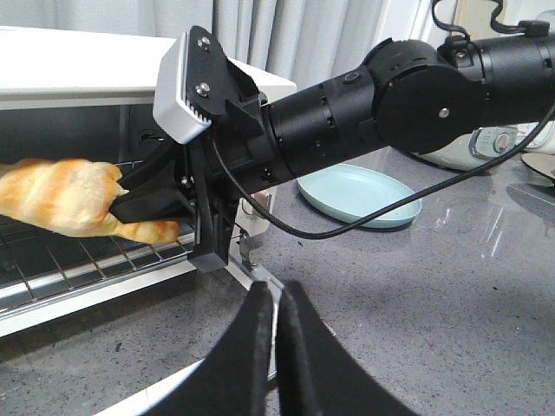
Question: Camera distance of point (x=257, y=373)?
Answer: ~7.1 centimetres

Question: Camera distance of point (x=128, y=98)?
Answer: ~30.0 centimetres

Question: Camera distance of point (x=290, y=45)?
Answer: ~75.9 centimetres

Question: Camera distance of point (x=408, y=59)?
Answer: ~24.9 centimetres

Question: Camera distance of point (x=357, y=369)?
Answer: ~7.3 centimetres

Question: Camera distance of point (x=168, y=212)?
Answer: ~30.9 centimetres

